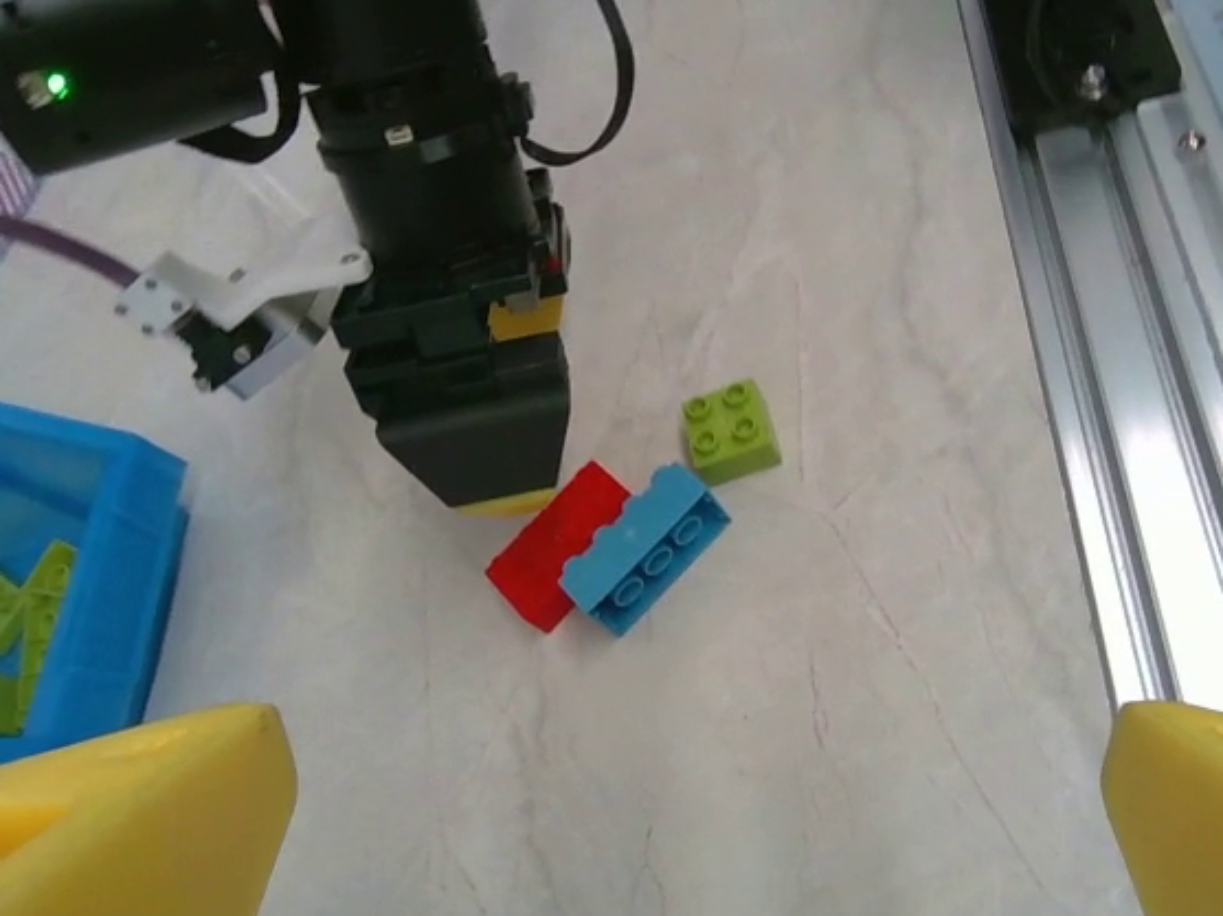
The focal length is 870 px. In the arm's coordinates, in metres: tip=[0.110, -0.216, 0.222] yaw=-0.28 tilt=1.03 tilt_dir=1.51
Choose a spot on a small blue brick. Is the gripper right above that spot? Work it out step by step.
Small blue brick: pixel (670, 521)
Going straight down, the gripper lands at: (924, 870)
Error right in the picture ≈ -0.071 m
Error up in the picture ≈ 0.114 m
Picture right, in the arm's axes = (cos(yaw), sin(yaw)) = (cos(-0.28), sin(-0.28)) = (0.961, -0.276)
Picture up, in the arm's axes = (-sin(yaw), cos(yaw)) = (0.276, 0.961)
Move = error right × picture right + error up × picture up = -0.071 × (0.961, -0.276) + 0.114 × (0.276, 0.961) = (-0.037, 0.129) m
New position = tip + move = (0.110, -0.216) + (-0.037, 0.129) = (0.073, -0.087) m
Length of the move = √((-0.037)² + 0.129²) = 0.134 m
Lined up (within 0.02 m)? 0.134 ≥ 0.02, so no
